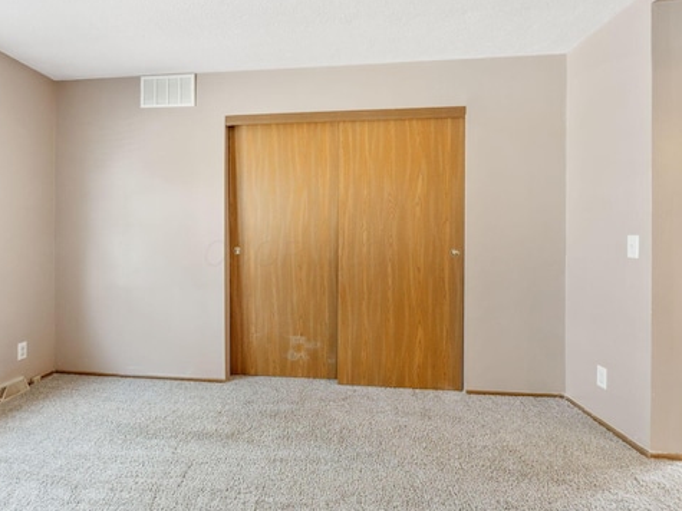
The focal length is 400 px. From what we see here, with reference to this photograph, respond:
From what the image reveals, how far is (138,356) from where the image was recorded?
3090 mm

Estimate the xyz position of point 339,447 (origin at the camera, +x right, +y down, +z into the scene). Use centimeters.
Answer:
(-2, 103, 219)

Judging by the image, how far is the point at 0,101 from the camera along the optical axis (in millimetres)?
2523

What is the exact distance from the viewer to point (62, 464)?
73.3 inches

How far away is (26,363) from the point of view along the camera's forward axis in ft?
9.19

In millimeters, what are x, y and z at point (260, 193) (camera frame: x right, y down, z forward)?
(-656, -502, 3158)

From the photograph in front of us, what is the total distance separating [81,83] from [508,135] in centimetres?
332

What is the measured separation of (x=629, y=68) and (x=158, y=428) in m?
3.35

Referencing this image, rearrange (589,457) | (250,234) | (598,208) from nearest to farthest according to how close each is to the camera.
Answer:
(589,457) < (598,208) < (250,234)

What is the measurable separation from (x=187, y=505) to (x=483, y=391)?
2.17 metres

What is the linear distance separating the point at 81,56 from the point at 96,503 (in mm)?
2784

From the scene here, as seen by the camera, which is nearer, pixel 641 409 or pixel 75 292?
pixel 641 409

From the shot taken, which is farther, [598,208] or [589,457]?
[598,208]

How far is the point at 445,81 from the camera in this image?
9.85 feet

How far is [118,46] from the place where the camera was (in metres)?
2.52

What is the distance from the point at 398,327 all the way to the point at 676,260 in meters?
1.60

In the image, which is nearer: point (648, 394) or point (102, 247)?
point (648, 394)

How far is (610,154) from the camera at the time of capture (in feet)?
8.36

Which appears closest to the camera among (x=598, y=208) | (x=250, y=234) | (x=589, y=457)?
(x=589, y=457)

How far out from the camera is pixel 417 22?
244cm

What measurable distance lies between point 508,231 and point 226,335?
224cm

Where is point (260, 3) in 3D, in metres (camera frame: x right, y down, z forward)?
(-0.45, -1.37, 2.14)

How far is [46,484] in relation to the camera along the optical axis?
1.70 meters
